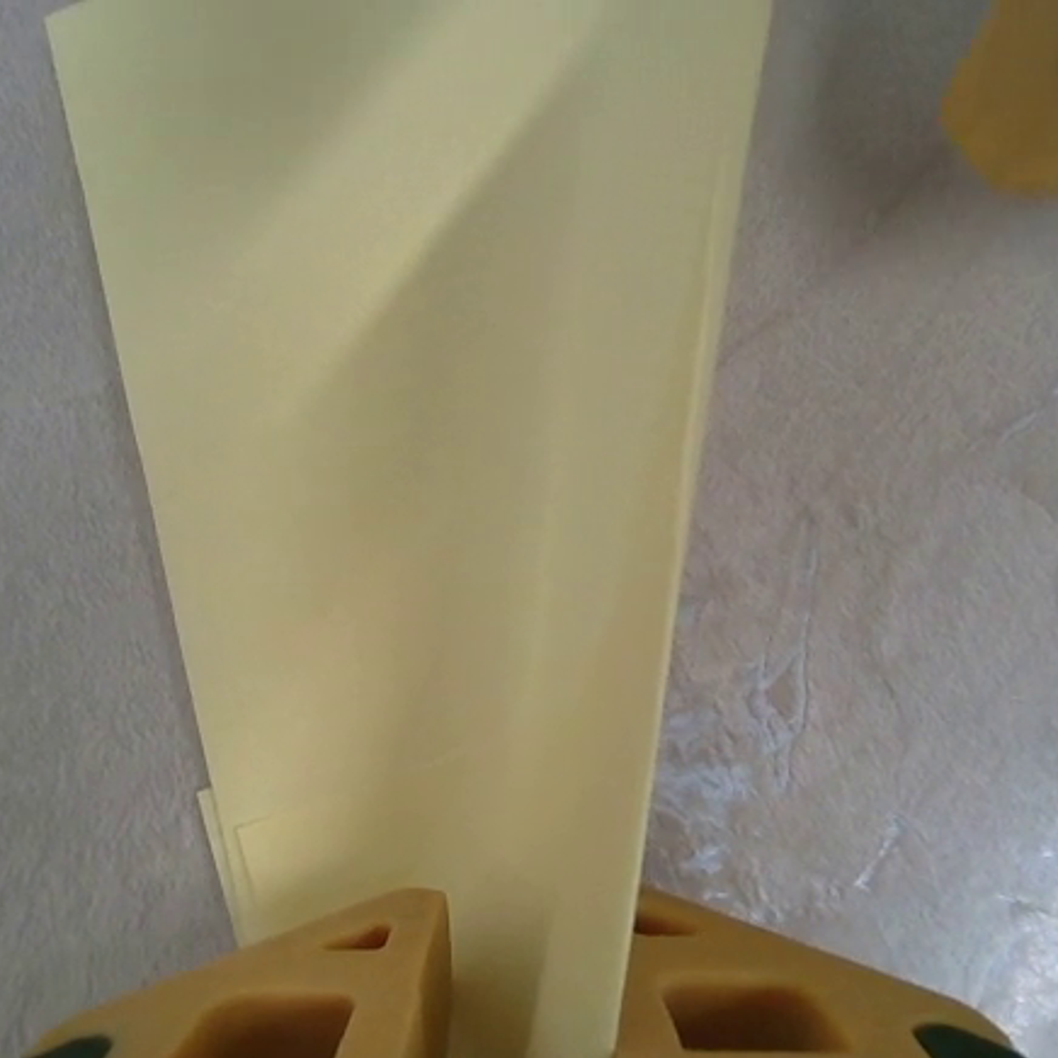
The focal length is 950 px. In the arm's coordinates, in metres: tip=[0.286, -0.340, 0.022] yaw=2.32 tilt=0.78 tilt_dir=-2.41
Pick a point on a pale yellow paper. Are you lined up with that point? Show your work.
Pale yellow paper: pixel (416, 236)
Where the gripper would land if lowered vertically: (503, 921)
Error right in the picture ~ -0.011 m
Error up in the picture ~ 0.082 m
Picture right, in the arm's axes = (cos(yaw), sin(yaw)) = (cos(2.32), sin(2.32)) = (-0.681, 0.732)
Picture up, in the arm's axes = (-sin(yaw), cos(yaw)) = (-0.732, -0.681)
Move = error right * picture right + error up * picture up = -0.011 * (-0.681, 0.732) + 0.082 * (-0.732, -0.681) = (-0.053, -0.064) m
New position = tip + move = (0.286, -0.340) + (-0.053, -0.064) = (0.233, -0.404) m
Distance to move = sqrt((-0.053)**2 + (-0.064)**2) = 0.083 m
Lined up (within 0.02 m)? 0.083 >= 0.02, so no
